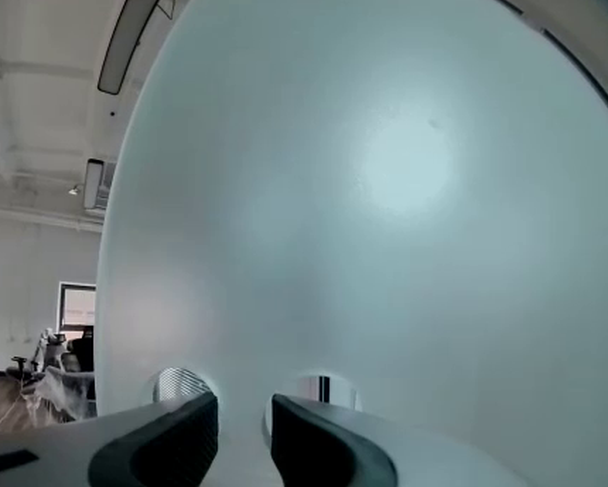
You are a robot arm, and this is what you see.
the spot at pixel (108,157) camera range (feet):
8
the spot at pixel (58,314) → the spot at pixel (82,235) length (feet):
5
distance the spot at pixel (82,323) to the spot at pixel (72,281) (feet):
3
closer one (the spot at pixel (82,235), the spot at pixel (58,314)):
spot at pixel (58,314)
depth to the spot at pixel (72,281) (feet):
8
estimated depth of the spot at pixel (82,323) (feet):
8
